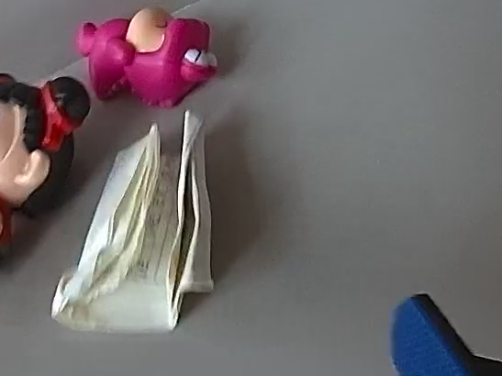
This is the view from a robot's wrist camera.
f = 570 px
Q: In which direction, left or right, would the crumpled pale paper wrapper travel across the frame if it were taken away from the middle?
A: Left
Q: To centre the crumpled pale paper wrapper in the next shot, should the wrist yaw left or right?
A: Left
